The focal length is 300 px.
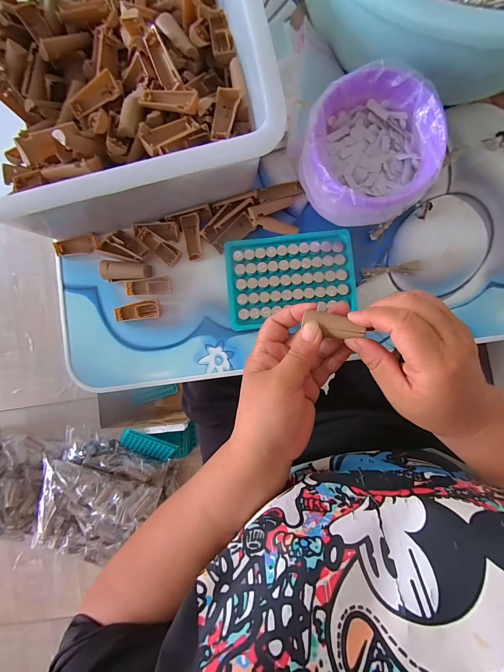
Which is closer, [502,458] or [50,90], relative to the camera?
[502,458]

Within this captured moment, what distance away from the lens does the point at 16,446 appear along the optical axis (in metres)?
0.725

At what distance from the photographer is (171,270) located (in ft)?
1.099

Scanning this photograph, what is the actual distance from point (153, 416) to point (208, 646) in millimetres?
734

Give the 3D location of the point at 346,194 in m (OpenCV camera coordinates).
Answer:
(0.077, -0.114, 0.244)

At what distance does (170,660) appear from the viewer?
16.3 centimetres

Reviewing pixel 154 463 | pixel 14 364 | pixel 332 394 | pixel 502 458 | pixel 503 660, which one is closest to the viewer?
pixel 503 660

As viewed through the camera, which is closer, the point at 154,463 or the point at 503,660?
the point at 503,660

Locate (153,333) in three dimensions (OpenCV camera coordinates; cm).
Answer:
(-11.0, -0.2, 33.6)

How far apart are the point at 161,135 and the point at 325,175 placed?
0.147 m

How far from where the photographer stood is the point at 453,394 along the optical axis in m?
0.201

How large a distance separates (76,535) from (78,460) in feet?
0.550

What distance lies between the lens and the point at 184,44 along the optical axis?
273 mm

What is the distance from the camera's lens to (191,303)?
33.7 centimetres

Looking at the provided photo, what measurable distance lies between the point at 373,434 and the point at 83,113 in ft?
1.460

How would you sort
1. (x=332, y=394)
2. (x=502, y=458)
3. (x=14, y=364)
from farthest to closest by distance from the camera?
(x=14, y=364) > (x=332, y=394) > (x=502, y=458)

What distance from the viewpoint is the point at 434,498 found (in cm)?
20.1

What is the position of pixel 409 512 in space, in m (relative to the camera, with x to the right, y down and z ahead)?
(0.103, 0.116, 0.197)

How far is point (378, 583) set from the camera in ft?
0.569

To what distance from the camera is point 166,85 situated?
0.907 feet

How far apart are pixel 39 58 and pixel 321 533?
496mm

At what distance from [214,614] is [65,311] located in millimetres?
317
